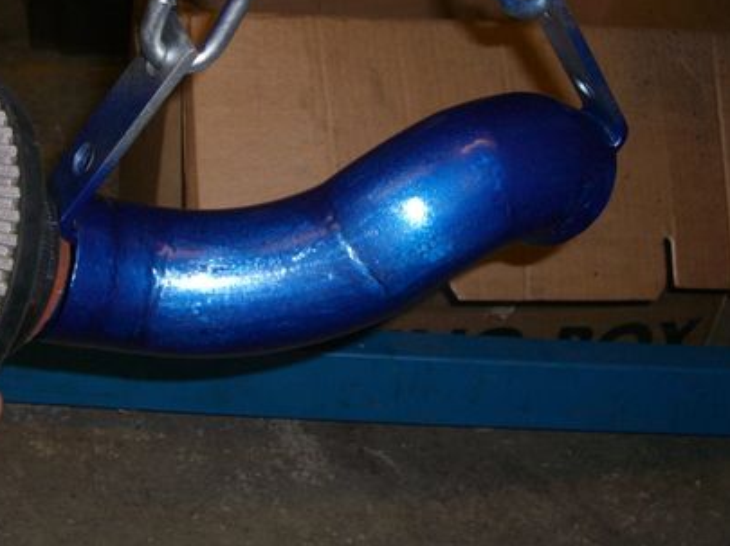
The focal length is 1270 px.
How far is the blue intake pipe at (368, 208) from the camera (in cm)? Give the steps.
Endpoints: (55, 310), (615, 164)
Actual size ≈ 27.7 cm
Apparent size = √((615 - 55)² + (310 - 164)²) = 579 px
Distance from the camera = focal length · actual size / apparent size = 1270 · 27.7 / 579 = 60.8 cm
